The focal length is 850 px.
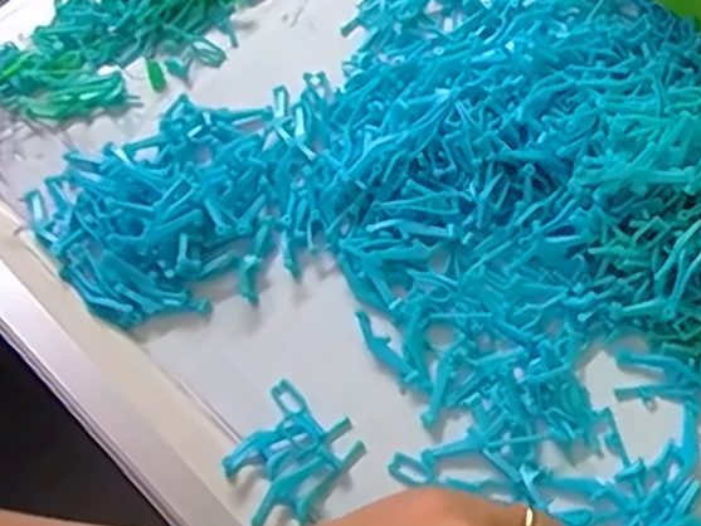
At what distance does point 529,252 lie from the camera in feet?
1.553

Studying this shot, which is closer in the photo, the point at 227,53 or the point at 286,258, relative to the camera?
the point at 286,258

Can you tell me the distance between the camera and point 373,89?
20.94 inches

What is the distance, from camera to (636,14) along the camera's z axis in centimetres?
53.6

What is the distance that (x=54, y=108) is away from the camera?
55.5 centimetres

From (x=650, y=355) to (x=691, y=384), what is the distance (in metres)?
0.027

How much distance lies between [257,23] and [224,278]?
0.183 m

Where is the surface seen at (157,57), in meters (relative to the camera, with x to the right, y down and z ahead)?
(-0.122, -0.134, 0.565)

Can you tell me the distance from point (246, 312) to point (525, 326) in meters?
0.157

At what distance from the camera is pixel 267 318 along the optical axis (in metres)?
0.490

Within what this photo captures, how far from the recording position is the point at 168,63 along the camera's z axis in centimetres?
55.9

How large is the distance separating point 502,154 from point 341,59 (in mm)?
132

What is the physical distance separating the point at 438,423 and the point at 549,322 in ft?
0.269

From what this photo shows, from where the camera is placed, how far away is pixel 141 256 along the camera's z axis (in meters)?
0.492

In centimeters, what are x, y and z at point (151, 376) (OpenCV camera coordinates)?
(-10.5, 6.1, 48.6)

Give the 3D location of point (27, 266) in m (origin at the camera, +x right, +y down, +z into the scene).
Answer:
(-0.179, 0.000, 0.509)

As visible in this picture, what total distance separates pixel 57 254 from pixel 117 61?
0.469ft

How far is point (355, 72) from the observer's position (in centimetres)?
54.4

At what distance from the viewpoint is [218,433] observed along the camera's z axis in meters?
0.465
